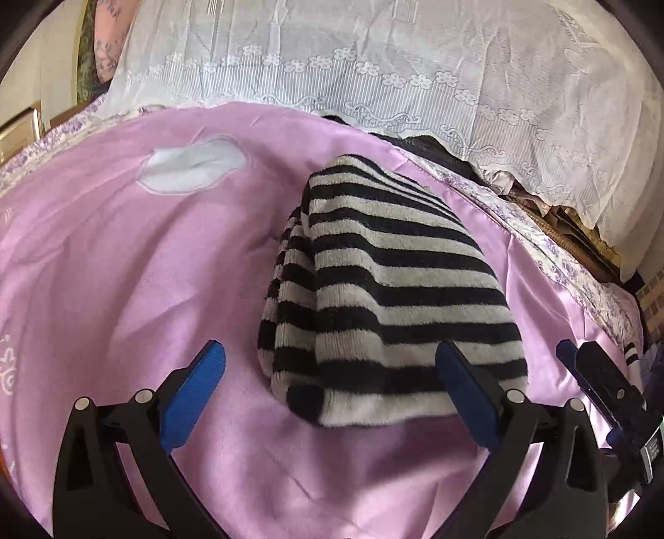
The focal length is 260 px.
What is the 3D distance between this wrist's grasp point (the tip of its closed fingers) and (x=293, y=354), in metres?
0.021

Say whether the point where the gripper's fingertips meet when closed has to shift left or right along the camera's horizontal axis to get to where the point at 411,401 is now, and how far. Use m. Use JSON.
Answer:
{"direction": "right", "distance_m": 0.044}

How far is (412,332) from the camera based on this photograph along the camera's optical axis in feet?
0.461

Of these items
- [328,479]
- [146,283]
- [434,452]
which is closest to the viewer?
[328,479]

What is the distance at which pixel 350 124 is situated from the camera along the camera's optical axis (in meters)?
0.522

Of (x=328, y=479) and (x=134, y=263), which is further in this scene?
(x=134, y=263)

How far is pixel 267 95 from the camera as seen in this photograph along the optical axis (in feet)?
1.585

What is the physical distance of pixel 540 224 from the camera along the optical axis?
494mm

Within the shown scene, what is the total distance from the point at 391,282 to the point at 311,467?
0.120m

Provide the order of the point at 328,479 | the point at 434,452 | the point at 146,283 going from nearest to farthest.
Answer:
the point at 328,479 < the point at 434,452 < the point at 146,283

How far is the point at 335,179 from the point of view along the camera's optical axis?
0.199m

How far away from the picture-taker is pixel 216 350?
101 mm

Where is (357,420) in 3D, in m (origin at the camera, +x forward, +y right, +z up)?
(0.108, 0.014, -0.072)

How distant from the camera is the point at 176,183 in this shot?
232 millimetres

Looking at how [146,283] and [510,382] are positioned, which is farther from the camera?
[146,283]

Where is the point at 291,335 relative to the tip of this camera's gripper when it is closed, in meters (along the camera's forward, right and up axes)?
(0.003, -0.021, 0.001)

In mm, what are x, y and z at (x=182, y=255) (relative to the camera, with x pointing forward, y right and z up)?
(176, -114, 13)

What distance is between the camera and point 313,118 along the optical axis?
16.48 inches

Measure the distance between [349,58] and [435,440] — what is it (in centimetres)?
62.8

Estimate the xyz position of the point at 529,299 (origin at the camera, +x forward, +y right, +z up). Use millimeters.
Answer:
(283, 287, -40)

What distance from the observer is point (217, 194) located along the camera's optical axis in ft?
0.770

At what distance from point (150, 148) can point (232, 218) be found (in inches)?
8.83

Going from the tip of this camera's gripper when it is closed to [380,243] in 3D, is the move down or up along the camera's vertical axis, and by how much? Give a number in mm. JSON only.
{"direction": "up", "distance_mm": 54}

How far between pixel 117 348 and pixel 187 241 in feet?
0.340

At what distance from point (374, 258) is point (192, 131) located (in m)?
0.372

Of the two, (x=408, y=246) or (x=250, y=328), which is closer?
(x=250, y=328)

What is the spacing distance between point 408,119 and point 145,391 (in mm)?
620
